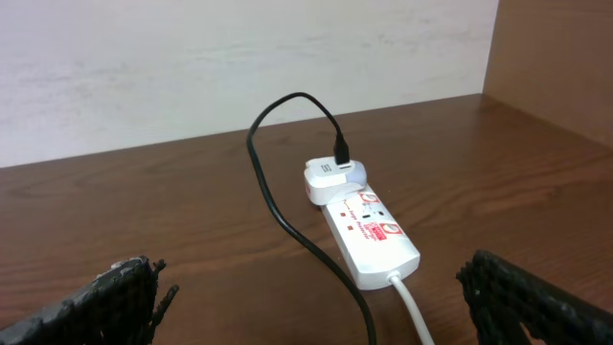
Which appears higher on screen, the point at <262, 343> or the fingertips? the fingertips
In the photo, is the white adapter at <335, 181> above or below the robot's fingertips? above
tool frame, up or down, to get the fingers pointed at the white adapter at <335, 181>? down
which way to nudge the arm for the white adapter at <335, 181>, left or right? right
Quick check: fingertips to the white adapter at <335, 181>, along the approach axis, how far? 23.4 cm
